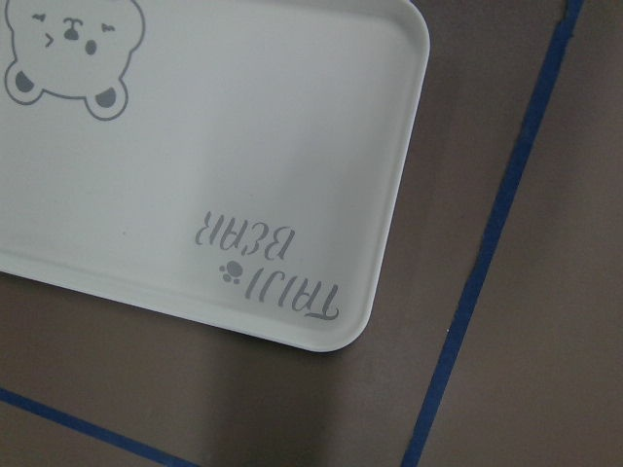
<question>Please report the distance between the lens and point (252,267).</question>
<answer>11.8 inches</answer>
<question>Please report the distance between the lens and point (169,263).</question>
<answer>12.1 inches</answer>
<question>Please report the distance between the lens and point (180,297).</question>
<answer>12.1 inches</answer>
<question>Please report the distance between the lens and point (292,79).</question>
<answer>11.1 inches</answer>
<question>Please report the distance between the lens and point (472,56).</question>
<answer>10.5 inches</answer>
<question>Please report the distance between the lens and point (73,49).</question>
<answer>11.9 inches</answer>
